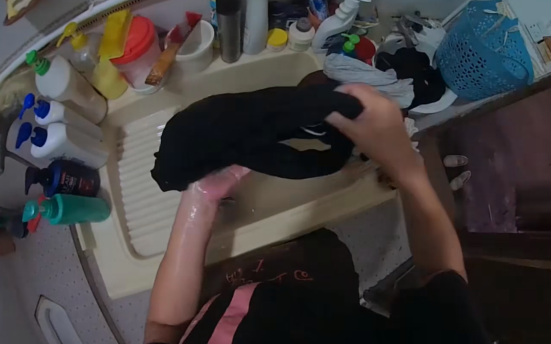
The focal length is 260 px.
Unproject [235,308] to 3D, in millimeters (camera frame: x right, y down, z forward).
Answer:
(-53, 164, 288)

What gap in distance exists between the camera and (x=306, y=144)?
0.382 meters

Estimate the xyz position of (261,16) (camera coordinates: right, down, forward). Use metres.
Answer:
(-0.043, -0.349, 0.520)

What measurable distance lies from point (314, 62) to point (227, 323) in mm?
648

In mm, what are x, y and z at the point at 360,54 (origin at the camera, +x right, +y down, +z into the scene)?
(222, -328, 645)

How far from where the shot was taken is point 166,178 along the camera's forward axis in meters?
0.377

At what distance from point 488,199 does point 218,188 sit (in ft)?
6.546

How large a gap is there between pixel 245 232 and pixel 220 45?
0.445 metres

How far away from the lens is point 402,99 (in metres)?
0.592

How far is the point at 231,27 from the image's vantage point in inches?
20.37

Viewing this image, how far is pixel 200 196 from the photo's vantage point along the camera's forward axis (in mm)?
368

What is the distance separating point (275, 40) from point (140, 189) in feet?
1.660

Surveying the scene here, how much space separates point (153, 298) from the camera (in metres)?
0.340

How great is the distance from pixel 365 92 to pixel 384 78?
33.7cm

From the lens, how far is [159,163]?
37.5cm

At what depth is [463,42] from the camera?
23.01 inches

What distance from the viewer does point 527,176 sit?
151.4cm

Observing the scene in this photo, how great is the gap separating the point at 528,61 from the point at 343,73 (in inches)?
29.39
